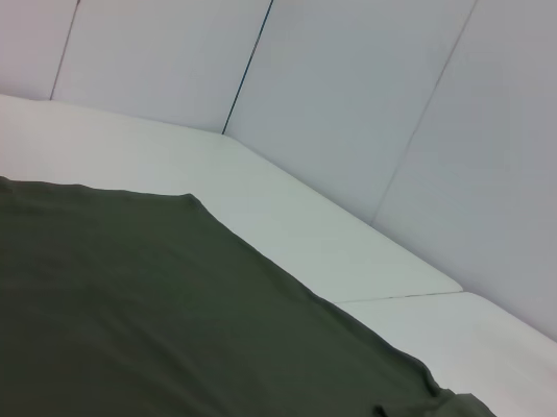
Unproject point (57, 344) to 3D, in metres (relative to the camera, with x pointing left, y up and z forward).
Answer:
(0.144, -0.089, 0.414)

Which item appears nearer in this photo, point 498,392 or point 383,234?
point 498,392

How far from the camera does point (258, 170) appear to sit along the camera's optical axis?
1.078m

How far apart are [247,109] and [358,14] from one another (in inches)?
10.77

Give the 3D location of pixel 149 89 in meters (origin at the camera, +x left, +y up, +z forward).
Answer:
(0.215, 0.200, 1.064)

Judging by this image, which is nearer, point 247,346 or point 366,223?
point 247,346

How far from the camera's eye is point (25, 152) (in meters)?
0.720

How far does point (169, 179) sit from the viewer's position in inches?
33.14

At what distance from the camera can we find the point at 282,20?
45.35 inches

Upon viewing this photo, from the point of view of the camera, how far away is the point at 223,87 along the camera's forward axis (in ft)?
3.875

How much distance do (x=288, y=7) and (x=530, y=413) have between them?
0.798 meters

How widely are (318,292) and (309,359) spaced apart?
0.518 feet

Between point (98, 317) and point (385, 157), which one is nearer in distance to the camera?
point (98, 317)

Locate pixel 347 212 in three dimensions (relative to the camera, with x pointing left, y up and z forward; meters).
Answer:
(-0.116, -0.006, 1.060)

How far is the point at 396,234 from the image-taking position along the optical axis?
1.013 meters

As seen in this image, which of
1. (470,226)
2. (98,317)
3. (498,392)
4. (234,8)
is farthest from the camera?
(234,8)

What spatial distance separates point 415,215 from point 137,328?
61.7 cm

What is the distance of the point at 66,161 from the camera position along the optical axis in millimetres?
747

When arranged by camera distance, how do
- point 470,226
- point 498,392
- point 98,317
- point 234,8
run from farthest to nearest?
point 234,8 > point 470,226 > point 498,392 > point 98,317

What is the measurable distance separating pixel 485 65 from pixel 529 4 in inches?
3.76

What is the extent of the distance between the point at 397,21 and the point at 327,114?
0.613ft

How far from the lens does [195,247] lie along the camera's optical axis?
0.657 m

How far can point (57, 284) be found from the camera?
0.485 m
